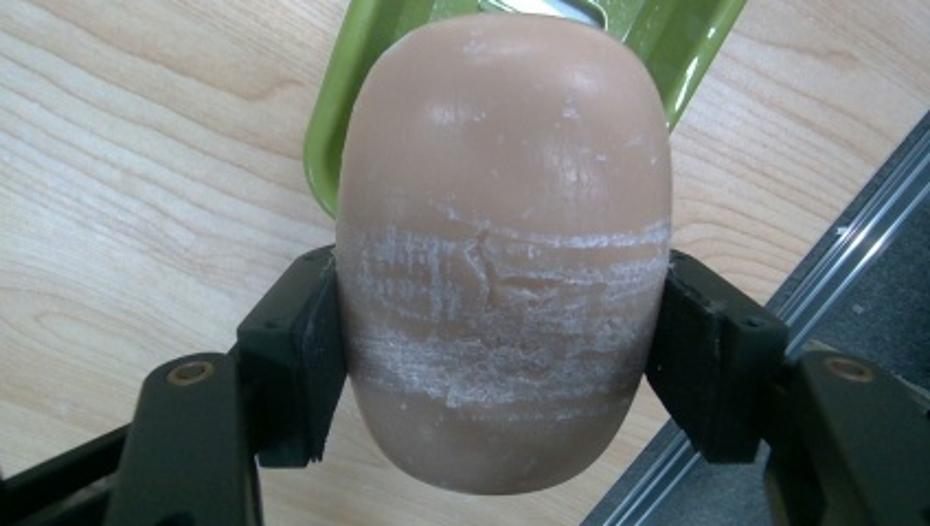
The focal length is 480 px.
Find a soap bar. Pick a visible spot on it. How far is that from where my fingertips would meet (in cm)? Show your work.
Where the fingertips would meet: at (501, 299), depth ≈ 11.2 cm
Soap bar: at (503, 220), depth ≈ 6.8 cm
Forward = object depth − fingertip depth = 6.8 − 11.2 = -4.4 cm
Right of the fingertips ≈ -0.3 cm
Down from the fingertips ≈ -1.5 cm
Distance = √(forward² + right² + down²) = √((-4.4)² + (-0.3)² + (-1.5)²) = 4.7 cm
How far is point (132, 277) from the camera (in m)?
0.181
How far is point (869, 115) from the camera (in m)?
0.165
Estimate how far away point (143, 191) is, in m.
0.169
